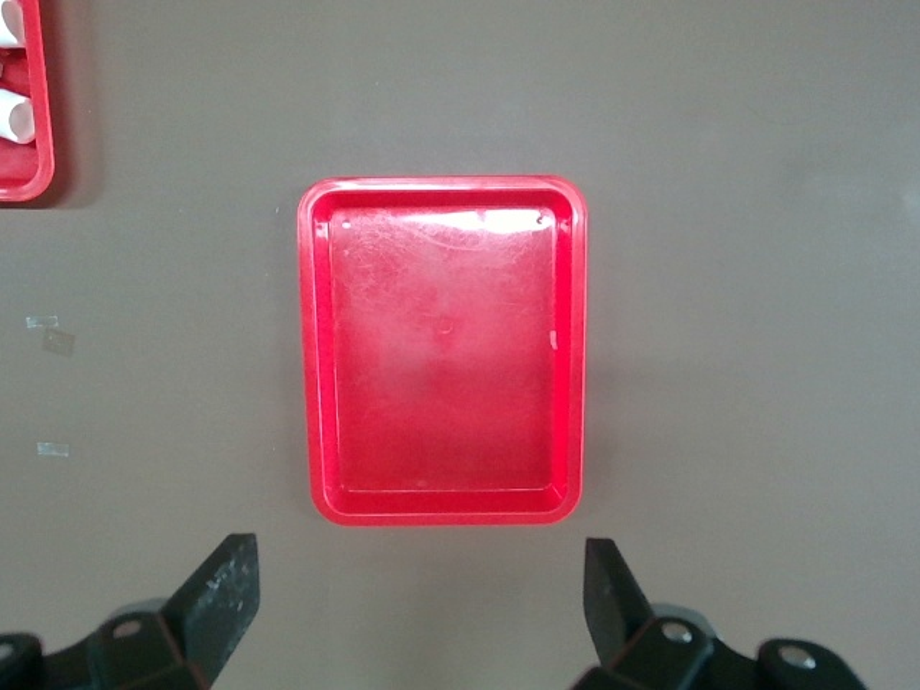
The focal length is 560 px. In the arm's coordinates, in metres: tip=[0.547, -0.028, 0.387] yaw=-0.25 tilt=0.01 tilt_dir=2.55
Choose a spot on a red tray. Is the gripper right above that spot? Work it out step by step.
Red tray: pixel (442, 283)
Spot straight below the gripper: (452, 362)
Gap right in the image ≈ -0.009 m
Gap up in the image ≈ 0.078 m
Image right, in the arm's axes = (cos(yaw), sin(yaw)) = (cos(-0.25), sin(-0.25)) = (0.969, -0.247)
Image up, in the arm's axes = (-sin(yaw), cos(yaw)) = (0.247, 0.969)
Move = gap right * image right + gap up * image up = -0.009 * (0.969, -0.247) + 0.078 * (0.247, 0.969) = (0.011, 0.078) m
New position = tip + move = (0.547, -0.028) + (0.011, 0.078) = (0.558, 0.050) m
Distance to move = sqrt(0.011^2 + 0.078^2) = 0.079 m
Lined up (within 0.02 m)? 0.079 >= 0.02, so no
